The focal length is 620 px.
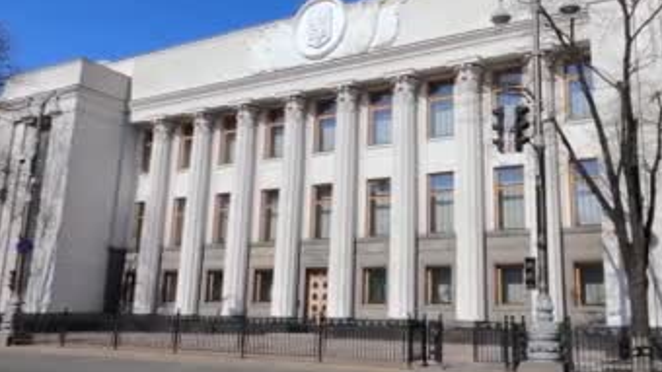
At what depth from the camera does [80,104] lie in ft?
116

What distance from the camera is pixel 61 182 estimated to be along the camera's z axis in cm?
3454

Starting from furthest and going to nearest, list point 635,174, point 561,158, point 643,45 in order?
point 561,158 → point 643,45 → point 635,174

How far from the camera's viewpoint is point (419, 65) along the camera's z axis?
27.0m

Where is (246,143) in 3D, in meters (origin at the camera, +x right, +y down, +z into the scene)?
(-4.25, -2.23, 32.26)

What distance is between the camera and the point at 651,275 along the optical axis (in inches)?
724

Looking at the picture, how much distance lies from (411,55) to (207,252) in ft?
48.2

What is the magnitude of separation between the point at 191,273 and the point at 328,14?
48.5ft

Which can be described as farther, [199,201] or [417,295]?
[199,201]

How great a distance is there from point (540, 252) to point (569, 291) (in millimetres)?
9714

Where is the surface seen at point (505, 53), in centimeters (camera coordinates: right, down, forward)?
(722, -548, 2469)

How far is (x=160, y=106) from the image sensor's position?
36.0m

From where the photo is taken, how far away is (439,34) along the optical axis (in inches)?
1060

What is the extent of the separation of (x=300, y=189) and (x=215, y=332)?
7927 millimetres

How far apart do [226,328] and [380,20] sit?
609 inches

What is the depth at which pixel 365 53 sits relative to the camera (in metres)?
28.6

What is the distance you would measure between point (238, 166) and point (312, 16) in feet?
27.9

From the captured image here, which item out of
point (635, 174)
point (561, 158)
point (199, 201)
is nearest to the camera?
point (635, 174)

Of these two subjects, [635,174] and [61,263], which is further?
[61,263]

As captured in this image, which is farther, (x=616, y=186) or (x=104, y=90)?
(x=104, y=90)

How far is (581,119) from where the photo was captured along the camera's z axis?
23084 mm

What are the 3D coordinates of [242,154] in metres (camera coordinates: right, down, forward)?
(-4.44, -1.62, 32.20)

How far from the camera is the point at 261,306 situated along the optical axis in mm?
30406
